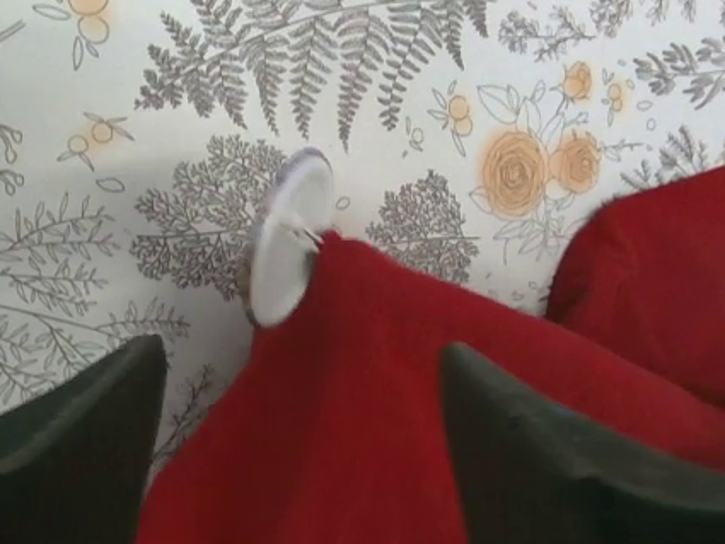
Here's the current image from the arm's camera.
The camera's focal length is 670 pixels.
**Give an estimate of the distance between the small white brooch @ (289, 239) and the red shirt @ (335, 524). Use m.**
0.104 m.

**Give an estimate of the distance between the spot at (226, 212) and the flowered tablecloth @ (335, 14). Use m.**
0.087 m.

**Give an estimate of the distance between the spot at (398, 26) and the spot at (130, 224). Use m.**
0.133 m.

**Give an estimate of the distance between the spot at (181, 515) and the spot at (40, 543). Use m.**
0.171 m.

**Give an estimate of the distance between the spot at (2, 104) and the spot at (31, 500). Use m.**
0.169 m.

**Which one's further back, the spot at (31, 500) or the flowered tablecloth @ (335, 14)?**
The flowered tablecloth @ (335, 14).

